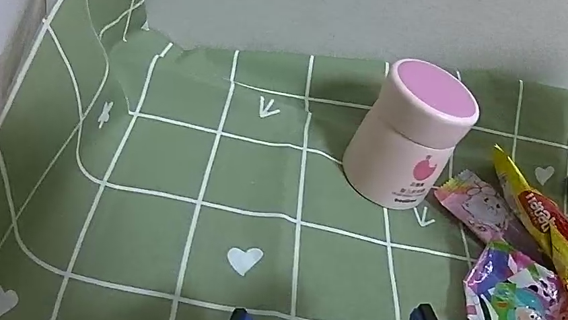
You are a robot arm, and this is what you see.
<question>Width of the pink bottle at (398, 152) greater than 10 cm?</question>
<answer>no</answer>
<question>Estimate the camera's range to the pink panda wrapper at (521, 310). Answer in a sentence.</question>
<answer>I'd estimate 21.4 cm.</answer>
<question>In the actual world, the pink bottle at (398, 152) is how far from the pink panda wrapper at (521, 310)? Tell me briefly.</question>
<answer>About 11.4 cm, straight-line.</answer>
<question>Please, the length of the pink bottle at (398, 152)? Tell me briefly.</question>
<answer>8.4 cm, roughly.</answer>
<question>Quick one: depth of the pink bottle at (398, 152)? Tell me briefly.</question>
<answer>21.0 cm from the camera.</answer>
